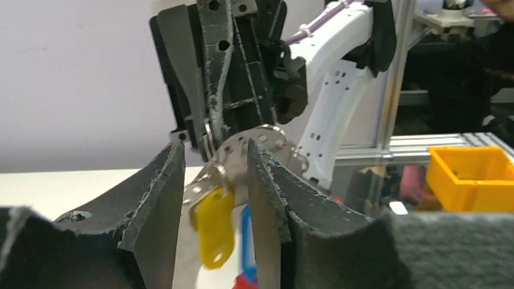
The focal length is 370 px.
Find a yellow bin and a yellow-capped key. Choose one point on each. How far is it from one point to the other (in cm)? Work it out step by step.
Yellow bin: pixel (480, 183), depth ≈ 62.5 cm
Yellow-capped key: pixel (213, 211), depth ≈ 17.8 cm
Offset in the image plane ≈ 46.3 cm
Depth offset = 62.5 − 17.8 = 44.7 cm
Total distance = √(offset in the image plane² + depth offset²) = √(46.3² + 44.7²) = 64.4 cm
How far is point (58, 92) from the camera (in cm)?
82.2
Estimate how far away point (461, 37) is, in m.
1.783
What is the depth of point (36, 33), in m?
0.762
